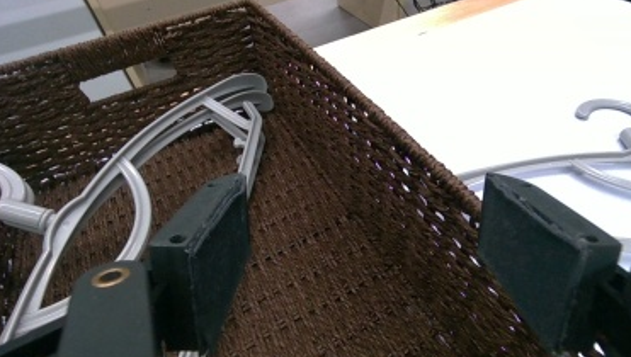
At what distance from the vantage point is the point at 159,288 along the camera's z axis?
70 mm

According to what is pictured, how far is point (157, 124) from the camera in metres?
0.29

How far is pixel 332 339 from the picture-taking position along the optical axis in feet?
0.74

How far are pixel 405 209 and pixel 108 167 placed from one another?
0.659 feet

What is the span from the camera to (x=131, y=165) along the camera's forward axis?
10.53 inches

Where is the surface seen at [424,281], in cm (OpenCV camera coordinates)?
(6.4, 6.1, 21.6)

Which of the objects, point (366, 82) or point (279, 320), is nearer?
point (279, 320)

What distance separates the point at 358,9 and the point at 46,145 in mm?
1821

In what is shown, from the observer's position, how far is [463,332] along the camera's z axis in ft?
0.65

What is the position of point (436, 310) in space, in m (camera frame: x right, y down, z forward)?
(0.072, 0.079, 0.219)

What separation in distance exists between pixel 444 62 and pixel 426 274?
32.0 cm

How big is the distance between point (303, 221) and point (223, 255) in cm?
20.7

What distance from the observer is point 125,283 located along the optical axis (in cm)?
6.6

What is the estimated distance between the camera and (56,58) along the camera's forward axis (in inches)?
11.82

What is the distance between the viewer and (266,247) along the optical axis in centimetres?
28.0

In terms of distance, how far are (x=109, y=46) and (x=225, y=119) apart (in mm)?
109

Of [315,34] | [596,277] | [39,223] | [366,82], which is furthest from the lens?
[315,34]

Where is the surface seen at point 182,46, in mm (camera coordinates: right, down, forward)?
(-119, -119, 335)

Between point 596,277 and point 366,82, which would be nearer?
point 596,277

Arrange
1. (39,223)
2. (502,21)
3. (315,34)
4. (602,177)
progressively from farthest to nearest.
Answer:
(315,34)
(502,21)
(602,177)
(39,223)

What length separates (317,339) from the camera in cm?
22.8

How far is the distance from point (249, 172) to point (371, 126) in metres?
0.14
